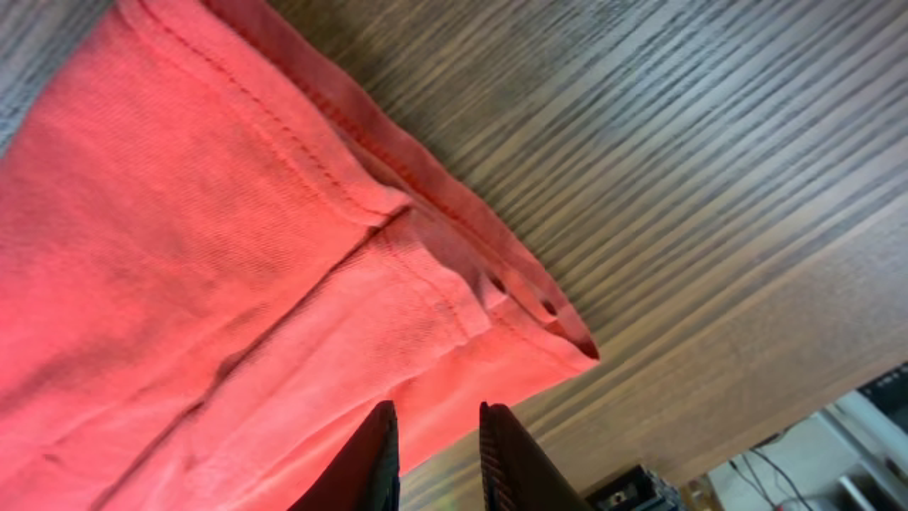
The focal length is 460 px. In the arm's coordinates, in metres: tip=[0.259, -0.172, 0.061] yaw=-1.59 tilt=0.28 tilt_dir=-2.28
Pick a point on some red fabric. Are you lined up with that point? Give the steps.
Red fabric: at (263, 277)
Spot straight below the gripper: (408, 257)
Offset right in the image ~ -0.046 m
Offset up in the image ~ -0.006 m
Image right, in the arm's axes = (cos(yaw), sin(yaw)) = (cos(-1.59), sin(-1.59)) = (-0.019, -1.000)
Image up, in the arm's axes = (-sin(yaw), cos(yaw)) = (1.000, -0.019)
Move = offset right * image right + offset up * image up = -0.046 * (-0.019, -1.000) + (-0.006) * (1.000, -0.019) = (-0.005, 0.046) m
Target = tip + move = (0.259, -0.172) + (-0.005, 0.046) = (0.254, -0.126) m
Length of the move = sqrt((-0.005)**2 + 0.046**2) = 0.046 m
Lined up (within 0.02 m)? 0.046 >= 0.02, so no
